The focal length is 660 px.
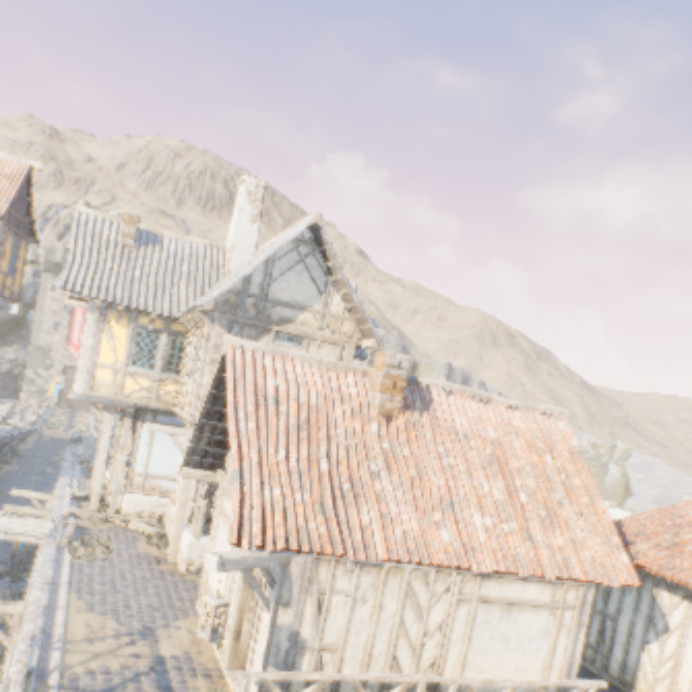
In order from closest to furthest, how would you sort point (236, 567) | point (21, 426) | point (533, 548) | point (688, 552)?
point (236, 567), point (533, 548), point (688, 552), point (21, 426)

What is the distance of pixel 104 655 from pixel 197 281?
13951 millimetres

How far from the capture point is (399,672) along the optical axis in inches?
400

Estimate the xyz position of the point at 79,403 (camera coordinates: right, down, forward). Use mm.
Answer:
(-24784, 5676, 60887)

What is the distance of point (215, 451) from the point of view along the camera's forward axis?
14.3 m

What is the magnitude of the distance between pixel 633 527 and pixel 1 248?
1005 inches

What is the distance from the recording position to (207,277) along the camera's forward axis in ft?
75.8

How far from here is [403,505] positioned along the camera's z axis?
35.9 feet

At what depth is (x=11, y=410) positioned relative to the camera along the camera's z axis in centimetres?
5982

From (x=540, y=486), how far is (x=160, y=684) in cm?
788

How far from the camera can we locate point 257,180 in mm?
23984

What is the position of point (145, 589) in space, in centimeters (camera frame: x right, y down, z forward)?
(-479, 587, 1508)

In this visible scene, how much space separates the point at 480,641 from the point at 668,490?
85.6 feet

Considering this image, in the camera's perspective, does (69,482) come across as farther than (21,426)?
No

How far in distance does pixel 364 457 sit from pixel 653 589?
7.96 m

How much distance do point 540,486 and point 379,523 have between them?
401cm

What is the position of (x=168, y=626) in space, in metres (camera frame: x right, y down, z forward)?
(-3.70, 5.88, 13.04)

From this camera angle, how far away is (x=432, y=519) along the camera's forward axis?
10.9 metres

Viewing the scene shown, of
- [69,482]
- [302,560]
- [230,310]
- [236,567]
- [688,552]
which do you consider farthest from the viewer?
[69,482]

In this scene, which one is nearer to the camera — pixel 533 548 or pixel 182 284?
pixel 533 548

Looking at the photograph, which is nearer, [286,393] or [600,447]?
[286,393]

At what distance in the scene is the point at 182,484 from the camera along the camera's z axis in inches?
706

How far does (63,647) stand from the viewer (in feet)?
36.6
